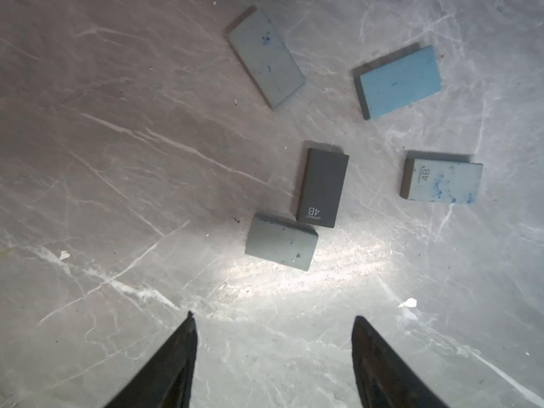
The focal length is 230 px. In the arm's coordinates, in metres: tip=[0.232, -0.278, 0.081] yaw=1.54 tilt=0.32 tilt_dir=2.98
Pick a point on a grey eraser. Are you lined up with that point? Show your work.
Grey eraser: at (436, 180)
Where the gripper would land: (272, 261)
Offset right in the picture ≈ 0.104 m
Offset up in the picture ≈ 0.053 m
Picture right, in the arm's axes = (cos(yaw), sin(yaw)) = (cos(1.54), sin(1.54)) = (0.031, 1.000)
Picture up, in the arm's axes = (-sin(yaw), cos(yaw)) = (-1.000, 0.031)
Move = offset right * picture right + offset up * picture up = 0.104 * (0.031, 1.000) + 0.053 * (-1.000, 0.031) = (-0.050, 0.106) m
New position = tip + move = (0.232, -0.278) + (-0.050, 0.106) = (0.182, -0.172) m
Length of the move = sqrt((-0.050)^2 + 0.106^2) = 0.117 m
Lined up (within 0.02 m)? 0.117 >= 0.02, so no
